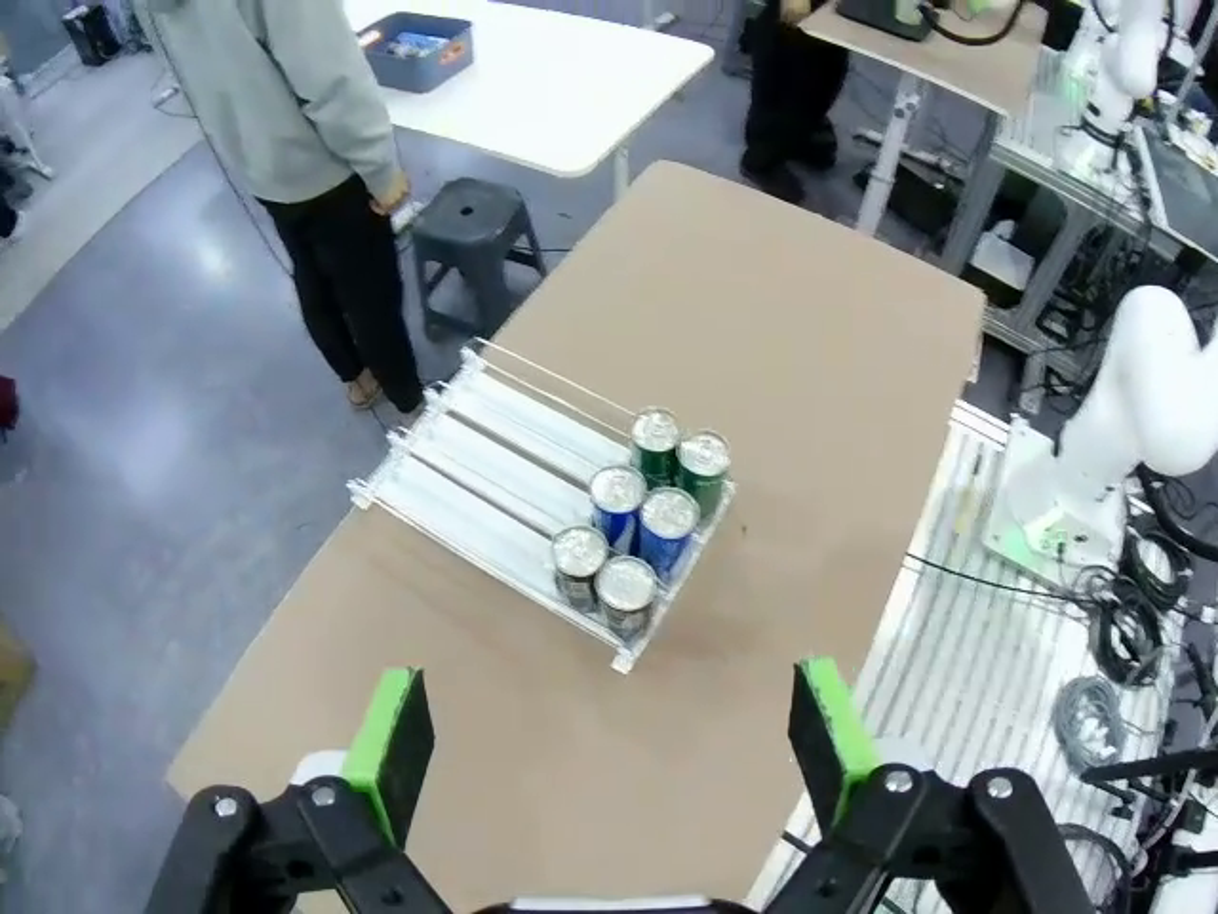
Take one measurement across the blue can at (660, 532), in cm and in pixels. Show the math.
Actual size ≈ 5.0 cm
Opposite edges: (639, 523), (688, 544)
Apparent size = √((688 - 639)² + (544 - 523)²) = 53 px
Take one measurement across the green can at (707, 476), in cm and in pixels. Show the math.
Actual size ≈ 4.7 cm
Opposite edges: (678, 476), (727, 476)
Apparent size = 727 - 678 = 49 px
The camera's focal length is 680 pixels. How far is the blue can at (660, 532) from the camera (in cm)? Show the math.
Distance = focal length · actual size / apparent size = 680 · 5.0 / 53 = 64.2 cm
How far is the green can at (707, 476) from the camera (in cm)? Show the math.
Distance = focal length · actual size / apparent size = 680 · 4.7 / 49 = 65.2 cm
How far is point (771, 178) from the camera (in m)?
2.46
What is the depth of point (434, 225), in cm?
169.5
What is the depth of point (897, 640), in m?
0.84
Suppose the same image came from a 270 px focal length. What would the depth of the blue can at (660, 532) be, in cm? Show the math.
Distance = focal length · actual size / apparent size = 270 · 5.0 / 53 = 25.5 cm
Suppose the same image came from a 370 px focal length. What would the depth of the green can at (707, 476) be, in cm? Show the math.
Distance = focal length · actual size / apparent size = 370 · 4.7 / 49 = 35.5 cm
